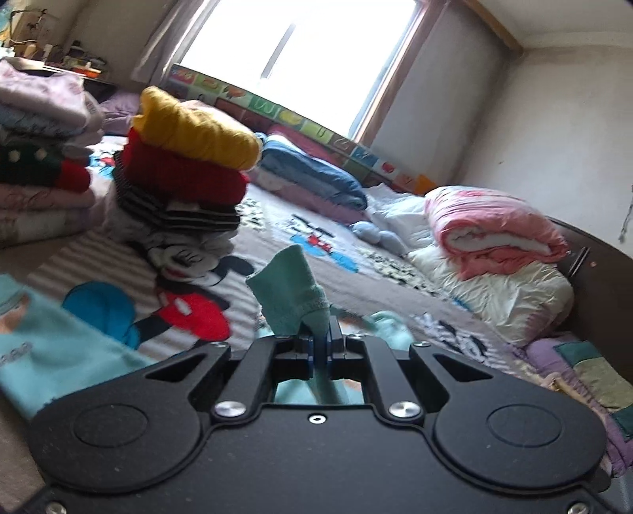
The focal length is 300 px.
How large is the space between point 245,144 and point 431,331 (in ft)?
1.622

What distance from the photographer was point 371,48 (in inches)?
62.60

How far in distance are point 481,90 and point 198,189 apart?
2.288 m

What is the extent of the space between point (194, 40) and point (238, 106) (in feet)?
1.768

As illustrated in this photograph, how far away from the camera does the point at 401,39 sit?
1.583 metres

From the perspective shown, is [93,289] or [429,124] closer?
[93,289]

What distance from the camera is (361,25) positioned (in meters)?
1.505

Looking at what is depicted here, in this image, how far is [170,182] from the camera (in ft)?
1.171

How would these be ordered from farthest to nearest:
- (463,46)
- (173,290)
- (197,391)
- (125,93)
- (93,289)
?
(463,46), (125,93), (173,290), (93,289), (197,391)

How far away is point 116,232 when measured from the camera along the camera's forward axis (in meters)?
0.331

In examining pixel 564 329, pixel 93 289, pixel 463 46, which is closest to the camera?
pixel 93 289

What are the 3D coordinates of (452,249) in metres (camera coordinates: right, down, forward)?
(0.490, -0.022, 1.006)

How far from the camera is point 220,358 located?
83 millimetres

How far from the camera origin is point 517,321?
767 mm

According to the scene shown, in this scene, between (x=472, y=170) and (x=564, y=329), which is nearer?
(x=564, y=329)

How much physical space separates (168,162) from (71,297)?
0.217 meters

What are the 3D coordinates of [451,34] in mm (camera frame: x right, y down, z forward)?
(959, -1592, 1531)

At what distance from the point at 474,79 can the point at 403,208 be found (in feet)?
4.405

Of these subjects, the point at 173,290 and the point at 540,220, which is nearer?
the point at 173,290

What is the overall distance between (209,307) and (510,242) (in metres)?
1.059

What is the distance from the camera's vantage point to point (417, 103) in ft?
5.610

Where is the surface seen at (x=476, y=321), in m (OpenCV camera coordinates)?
(0.480, 0.201, 0.796)

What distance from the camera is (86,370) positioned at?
14.1 centimetres
